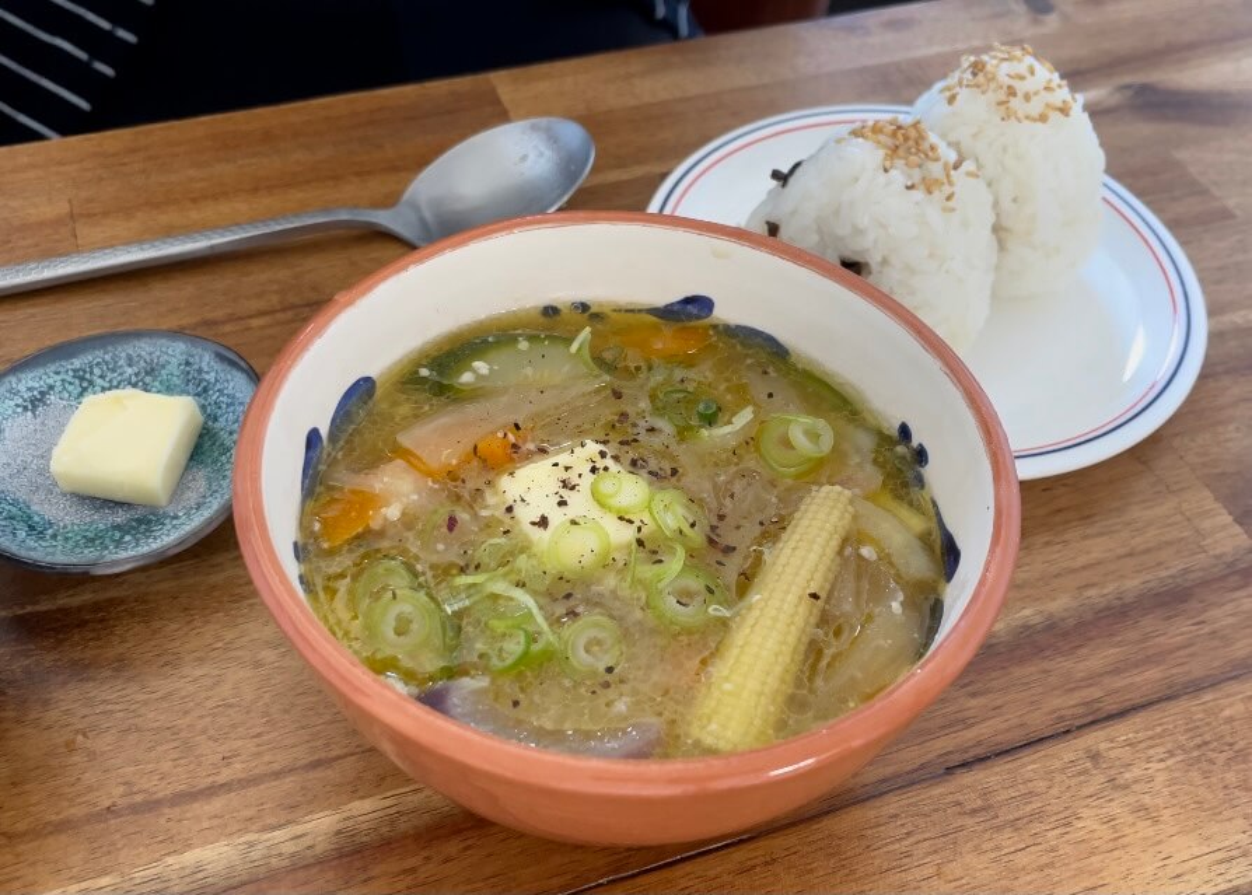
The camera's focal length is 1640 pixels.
<question>What's the depth to the baby corn cob?
A: 513 mm
B: 311 mm</question>
<answer>B: 311 mm</answer>
<question>Distance from the baby corn cob at (x=772, y=628) to the white plate at (x=1035, y=345)?
A: 154 mm
B: 68 mm
C: 103 mm</question>
<answer>A: 154 mm</answer>
<question>What's the depth of the second rice ball at (x=1025, y=161) in this frame?
A: 2051 mm
B: 939 mm
C: 430 mm
D: 4480 mm</question>
<answer>C: 430 mm</answer>
